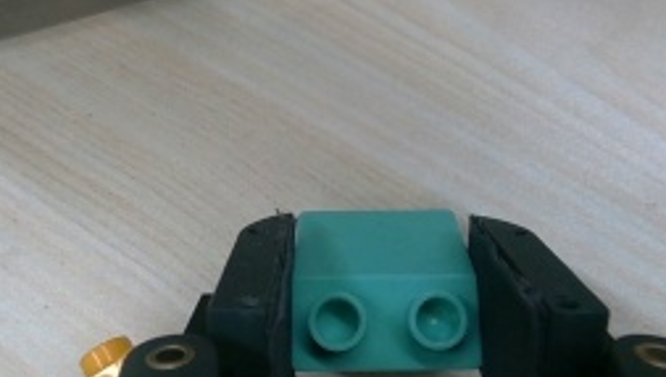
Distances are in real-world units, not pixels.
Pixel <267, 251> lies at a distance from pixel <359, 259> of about 1.5cm.
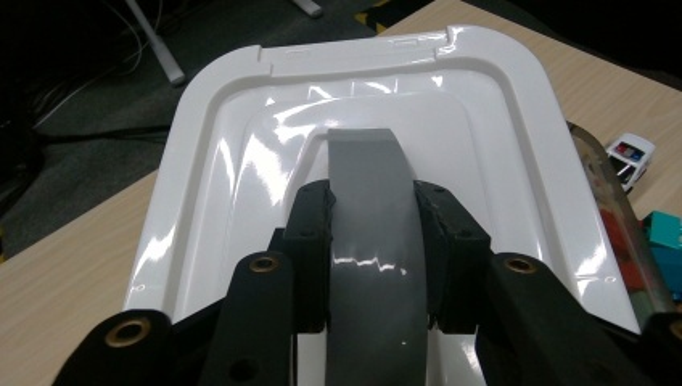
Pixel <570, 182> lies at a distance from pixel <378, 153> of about 7.5cm.
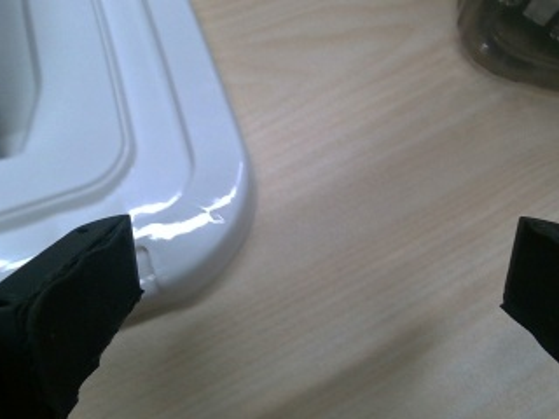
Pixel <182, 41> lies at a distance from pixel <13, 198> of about 8.1cm.
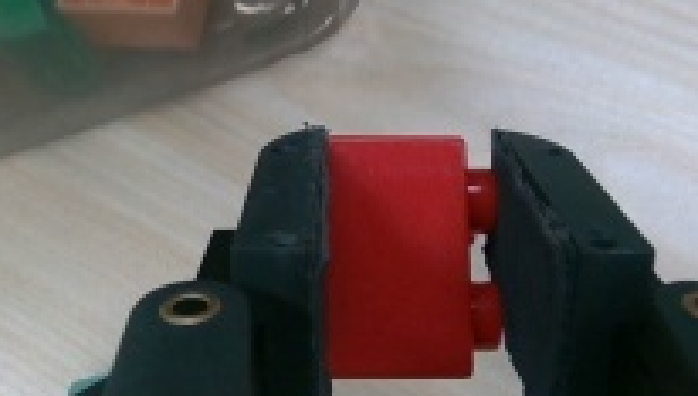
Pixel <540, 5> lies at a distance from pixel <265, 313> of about 15.7cm.
